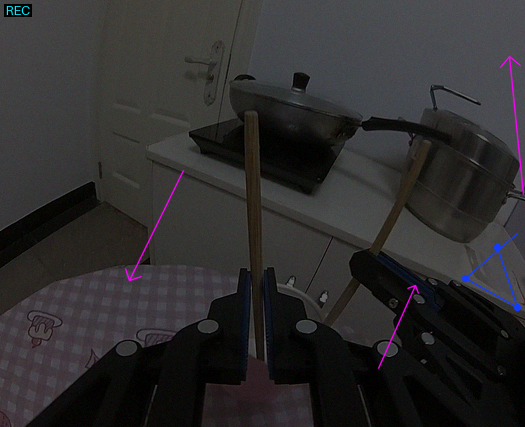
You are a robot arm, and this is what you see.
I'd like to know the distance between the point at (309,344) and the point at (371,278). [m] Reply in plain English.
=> About 0.083 metres apart.
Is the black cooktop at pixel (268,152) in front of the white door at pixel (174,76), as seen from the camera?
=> Yep
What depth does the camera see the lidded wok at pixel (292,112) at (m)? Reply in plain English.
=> Its depth is about 0.458 metres.
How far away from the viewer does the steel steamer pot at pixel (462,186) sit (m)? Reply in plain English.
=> The steel steamer pot at pixel (462,186) sits about 0.401 metres away.
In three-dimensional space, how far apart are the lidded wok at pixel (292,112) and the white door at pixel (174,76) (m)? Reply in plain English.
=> It's about 0.739 metres.
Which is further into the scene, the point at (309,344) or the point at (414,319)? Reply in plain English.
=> I think the point at (414,319).
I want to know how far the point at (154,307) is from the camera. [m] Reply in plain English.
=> It's about 0.285 metres away.
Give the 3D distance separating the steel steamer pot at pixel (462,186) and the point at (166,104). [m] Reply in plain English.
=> Somewhere around 1.094 metres.
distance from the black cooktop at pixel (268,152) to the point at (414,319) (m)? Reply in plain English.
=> The distance is about 0.434 metres.
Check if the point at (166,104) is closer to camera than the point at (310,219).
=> Nope
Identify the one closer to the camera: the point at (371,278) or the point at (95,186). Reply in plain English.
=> Closer: the point at (371,278)
